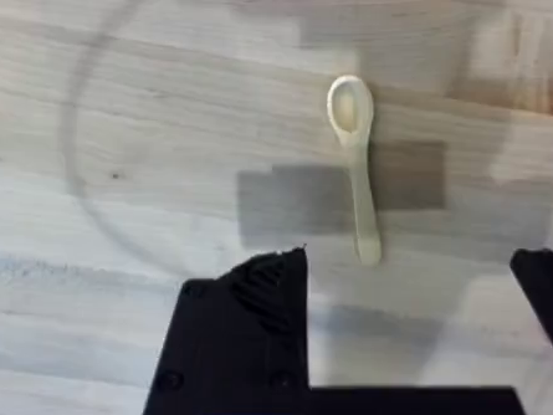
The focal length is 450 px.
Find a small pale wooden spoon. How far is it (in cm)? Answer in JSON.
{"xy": [352, 162], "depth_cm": 25.6}
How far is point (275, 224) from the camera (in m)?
0.27
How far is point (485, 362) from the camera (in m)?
0.31
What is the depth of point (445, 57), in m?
0.24
